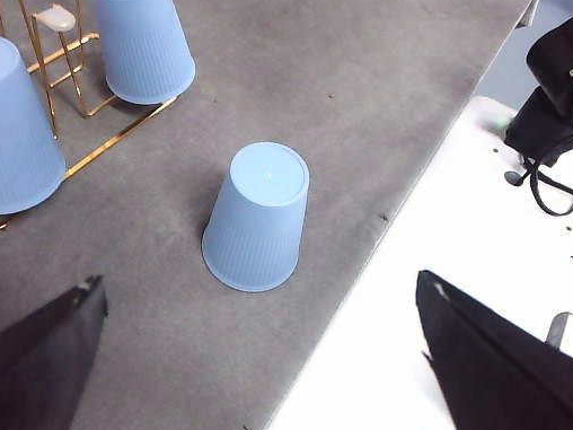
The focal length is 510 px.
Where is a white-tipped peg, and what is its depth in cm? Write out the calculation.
Position in the image: (58, 16)
Edges: (43, 10), (73, 28)
Apparent size = sqrt((73 - 43)**2 + (28 - 10)**2) = 35 px
True size ~ 2.6 cm
Distance from the camera = focal length * true size / apparent size = 510 * 2.6 / 35 = 37.9 cm
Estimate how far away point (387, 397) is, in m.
0.381
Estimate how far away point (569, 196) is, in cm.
52.5
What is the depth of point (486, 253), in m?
0.472
